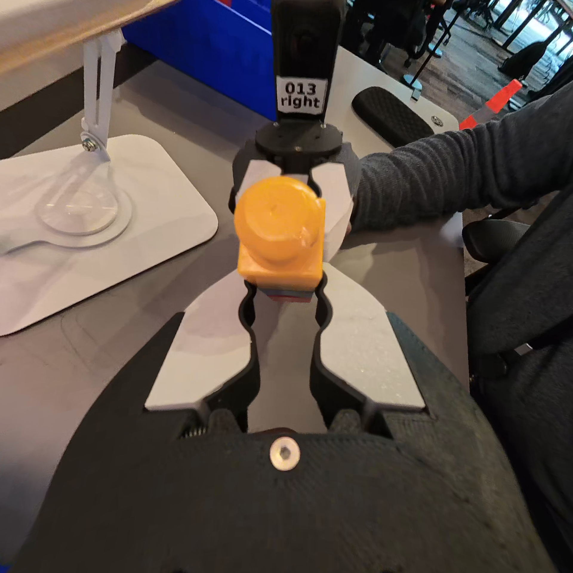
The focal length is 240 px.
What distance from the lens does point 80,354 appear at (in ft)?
0.652

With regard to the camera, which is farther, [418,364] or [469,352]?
[469,352]

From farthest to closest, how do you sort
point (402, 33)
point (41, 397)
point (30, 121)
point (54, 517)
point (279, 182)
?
1. point (402, 33)
2. point (30, 121)
3. point (41, 397)
4. point (279, 182)
5. point (54, 517)

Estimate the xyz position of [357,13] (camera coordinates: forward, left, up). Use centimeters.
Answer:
(173.8, -51.7, 197.1)

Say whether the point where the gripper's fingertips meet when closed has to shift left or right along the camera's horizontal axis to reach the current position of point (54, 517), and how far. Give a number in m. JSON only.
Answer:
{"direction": "left", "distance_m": 0.042}

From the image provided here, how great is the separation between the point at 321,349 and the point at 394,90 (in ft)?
2.392

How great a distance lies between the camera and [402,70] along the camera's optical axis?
2.468 m

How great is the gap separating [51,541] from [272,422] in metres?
0.200

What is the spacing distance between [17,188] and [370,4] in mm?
2415

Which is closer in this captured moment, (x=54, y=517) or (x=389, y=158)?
(x=54, y=517)

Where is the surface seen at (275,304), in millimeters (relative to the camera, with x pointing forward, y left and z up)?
(268, 13, -20)

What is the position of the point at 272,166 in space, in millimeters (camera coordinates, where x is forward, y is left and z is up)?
(184, 10, 92)

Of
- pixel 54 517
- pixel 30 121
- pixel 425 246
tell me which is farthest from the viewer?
pixel 425 246

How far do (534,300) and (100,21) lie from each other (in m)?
0.443

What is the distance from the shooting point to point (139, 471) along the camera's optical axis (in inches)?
1.82

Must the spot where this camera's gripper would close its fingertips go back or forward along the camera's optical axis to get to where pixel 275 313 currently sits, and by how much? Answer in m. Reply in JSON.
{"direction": "forward", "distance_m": 0.121}

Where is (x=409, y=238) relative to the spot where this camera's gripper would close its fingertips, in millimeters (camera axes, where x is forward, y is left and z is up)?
(236, -194, 65)

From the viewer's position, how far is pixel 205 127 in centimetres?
33.9

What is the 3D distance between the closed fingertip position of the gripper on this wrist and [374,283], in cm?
21.5

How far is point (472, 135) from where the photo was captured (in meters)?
0.349

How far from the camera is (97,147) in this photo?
251 millimetres

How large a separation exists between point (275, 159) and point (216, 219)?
120 mm

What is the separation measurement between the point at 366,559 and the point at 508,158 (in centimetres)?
45.2

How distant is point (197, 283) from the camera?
25.0cm

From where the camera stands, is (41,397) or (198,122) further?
(198,122)

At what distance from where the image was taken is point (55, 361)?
0.192 meters

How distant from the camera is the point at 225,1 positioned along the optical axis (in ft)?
1.170
